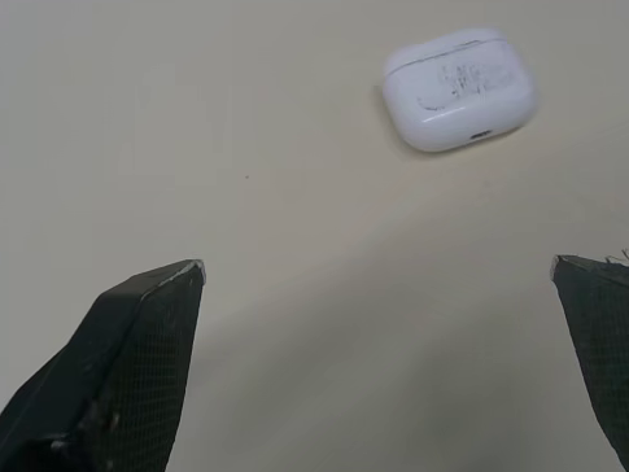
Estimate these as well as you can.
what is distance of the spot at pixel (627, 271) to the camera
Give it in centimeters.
8.0
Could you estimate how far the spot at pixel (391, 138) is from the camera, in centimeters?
18.9
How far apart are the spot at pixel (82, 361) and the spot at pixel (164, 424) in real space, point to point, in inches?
0.8
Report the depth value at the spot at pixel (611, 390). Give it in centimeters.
7.9
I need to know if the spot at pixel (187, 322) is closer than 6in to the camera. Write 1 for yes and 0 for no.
1
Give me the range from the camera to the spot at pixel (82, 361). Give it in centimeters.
6.4
